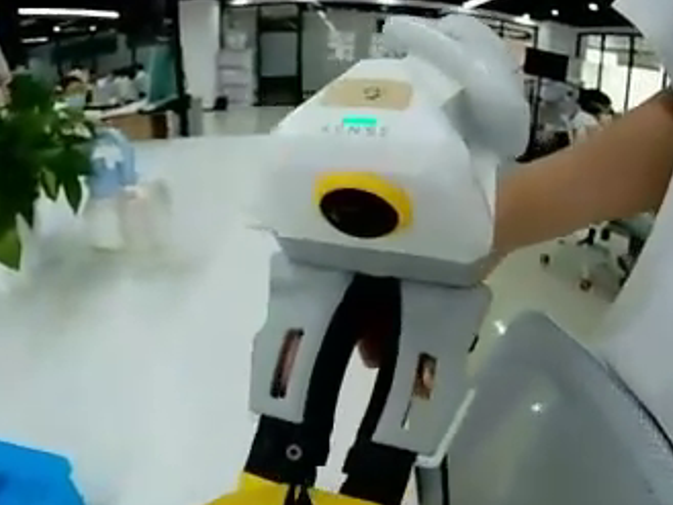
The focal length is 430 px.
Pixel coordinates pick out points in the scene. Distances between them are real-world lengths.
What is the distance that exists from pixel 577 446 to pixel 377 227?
227 millimetres

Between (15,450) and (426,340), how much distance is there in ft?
1.13

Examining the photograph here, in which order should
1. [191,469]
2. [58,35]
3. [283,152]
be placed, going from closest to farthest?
[283,152], [191,469], [58,35]

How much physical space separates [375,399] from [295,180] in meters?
0.08

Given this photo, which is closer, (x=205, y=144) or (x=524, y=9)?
(x=205, y=144)

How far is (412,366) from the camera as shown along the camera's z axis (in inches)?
5.59

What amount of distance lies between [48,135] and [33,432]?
41.3 cm

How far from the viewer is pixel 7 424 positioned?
326 millimetres

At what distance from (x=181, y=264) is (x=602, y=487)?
62.8 centimetres

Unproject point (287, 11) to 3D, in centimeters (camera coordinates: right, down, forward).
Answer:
(-59.7, -324.5, 512.2)

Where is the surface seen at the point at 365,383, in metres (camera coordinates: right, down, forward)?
(0.031, 0.137, 0.438)

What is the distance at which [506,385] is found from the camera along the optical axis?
29.9cm

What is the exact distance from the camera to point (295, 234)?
138 millimetres

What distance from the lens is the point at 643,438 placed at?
188mm

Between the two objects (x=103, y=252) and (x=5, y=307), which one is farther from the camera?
(x=103, y=252)

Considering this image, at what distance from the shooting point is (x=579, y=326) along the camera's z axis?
187.8 cm

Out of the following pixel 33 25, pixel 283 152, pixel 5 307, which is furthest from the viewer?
pixel 33 25

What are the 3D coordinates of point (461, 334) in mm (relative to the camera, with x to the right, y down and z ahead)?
(43, 28, 143)

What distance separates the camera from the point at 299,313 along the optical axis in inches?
6.26

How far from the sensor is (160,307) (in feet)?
1.78

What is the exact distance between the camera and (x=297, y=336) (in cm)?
15.7
